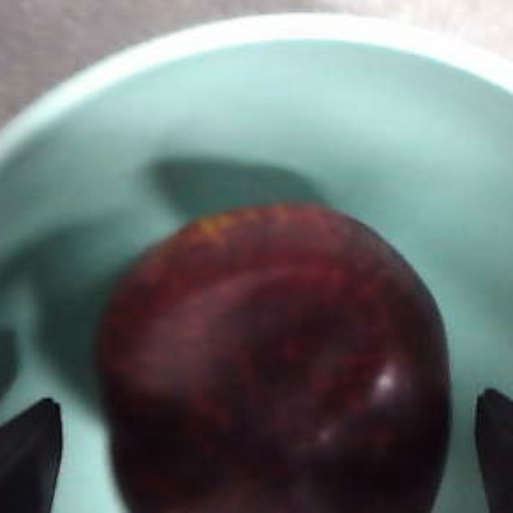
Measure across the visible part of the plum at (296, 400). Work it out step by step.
Actual size ≈ 4.9 cm
Opposite edges: (110, 430), (448, 376)
Size in pixels = √((448 - 110)² + (430 - 376)²) = 342 px
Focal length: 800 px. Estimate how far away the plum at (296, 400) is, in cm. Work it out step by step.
Distance = focal length · actual size / size in pixels = 800 · 4.9 / 342 = 11.5 cm
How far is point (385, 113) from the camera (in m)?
0.126
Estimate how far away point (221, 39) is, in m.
0.107
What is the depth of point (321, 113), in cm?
12.9
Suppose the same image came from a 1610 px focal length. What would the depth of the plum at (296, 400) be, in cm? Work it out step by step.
Distance = focal length · actual size / size in pixels = 1610 · 4.9 / 342 = 23.1 cm
